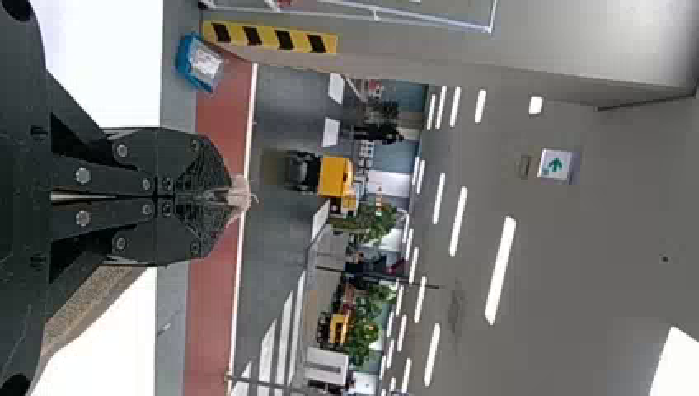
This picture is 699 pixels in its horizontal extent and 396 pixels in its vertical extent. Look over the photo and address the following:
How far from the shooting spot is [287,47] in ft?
6.675

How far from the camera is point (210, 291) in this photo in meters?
2.729

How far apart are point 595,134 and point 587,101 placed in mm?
351

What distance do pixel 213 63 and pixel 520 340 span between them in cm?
347.2

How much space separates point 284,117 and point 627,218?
128.16 inches

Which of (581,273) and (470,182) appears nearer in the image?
(581,273)

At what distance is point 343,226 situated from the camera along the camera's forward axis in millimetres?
8890

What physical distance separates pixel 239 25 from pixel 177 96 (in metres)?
0.532

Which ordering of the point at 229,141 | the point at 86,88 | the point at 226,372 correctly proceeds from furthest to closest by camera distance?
the point at 226,372
the point at 229,141
the point at 86,88

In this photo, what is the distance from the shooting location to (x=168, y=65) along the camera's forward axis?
182.2cm

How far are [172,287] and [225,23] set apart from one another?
157.4 centimetres

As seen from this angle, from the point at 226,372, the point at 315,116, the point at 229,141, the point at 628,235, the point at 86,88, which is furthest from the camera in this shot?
the point at 315,116

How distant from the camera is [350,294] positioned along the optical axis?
13.754 meters

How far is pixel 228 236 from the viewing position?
294.4cm

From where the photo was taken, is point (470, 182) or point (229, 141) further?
point (470, 182)

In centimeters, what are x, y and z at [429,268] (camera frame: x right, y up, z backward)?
(193.2, -173.6, -865.8)

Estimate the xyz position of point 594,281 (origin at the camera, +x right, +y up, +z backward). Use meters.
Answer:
(1.665, -0.577, -2.408)

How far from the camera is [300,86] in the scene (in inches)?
179.53

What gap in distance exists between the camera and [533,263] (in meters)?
3.343

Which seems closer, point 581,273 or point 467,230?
point 581,273

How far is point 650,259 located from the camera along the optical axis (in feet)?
6.428

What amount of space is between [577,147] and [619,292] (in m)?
1.220

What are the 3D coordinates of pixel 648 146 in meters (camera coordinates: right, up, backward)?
(1.764, 0.298, -2.084)
